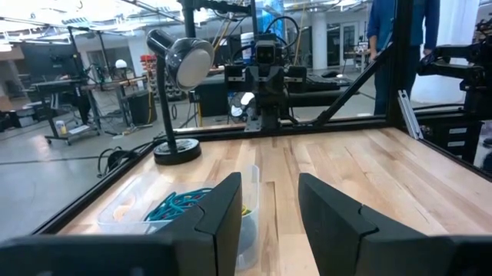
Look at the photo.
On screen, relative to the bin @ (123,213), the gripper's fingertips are higher.
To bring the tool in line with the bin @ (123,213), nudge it left.
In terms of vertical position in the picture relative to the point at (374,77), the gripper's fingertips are further down.
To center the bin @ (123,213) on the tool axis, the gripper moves 8 inches left and 7 inches down.
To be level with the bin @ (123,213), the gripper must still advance 9 inches.
